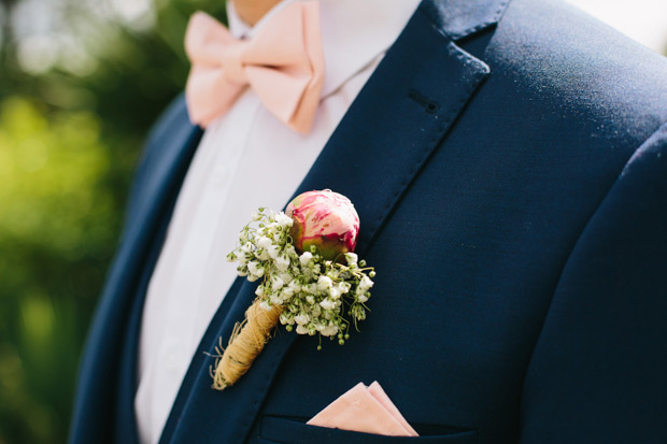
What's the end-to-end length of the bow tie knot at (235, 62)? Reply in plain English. In real life, the bow tie knot at (235, 62) is about 0.03 metres long.
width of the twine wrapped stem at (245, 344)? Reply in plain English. A gripper closing on the twine wrapped stem at (245, 344) needs an opening of about 0.02 metres.
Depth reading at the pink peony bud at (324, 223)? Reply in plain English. Measured from the camera, the pink peony bud at (324, 223) is 0.38 metres away.
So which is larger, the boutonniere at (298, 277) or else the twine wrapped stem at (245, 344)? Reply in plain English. Between the boutonniere at (298, 277) and the twine wrapped stem at (245, 344), the physically larger object is the boutonniere.
